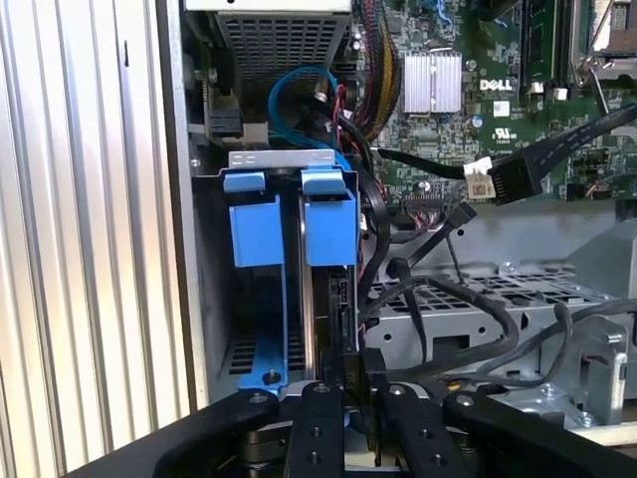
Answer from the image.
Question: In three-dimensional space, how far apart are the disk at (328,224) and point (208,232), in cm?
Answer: 5.8 cm.

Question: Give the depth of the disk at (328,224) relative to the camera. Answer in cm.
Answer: 16.8 cm.

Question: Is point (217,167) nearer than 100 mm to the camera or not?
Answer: Nope.

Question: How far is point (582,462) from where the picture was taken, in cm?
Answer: 8.1 cm.

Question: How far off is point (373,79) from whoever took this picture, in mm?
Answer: 225 mm.

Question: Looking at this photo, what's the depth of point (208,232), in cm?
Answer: 18.3 cm.

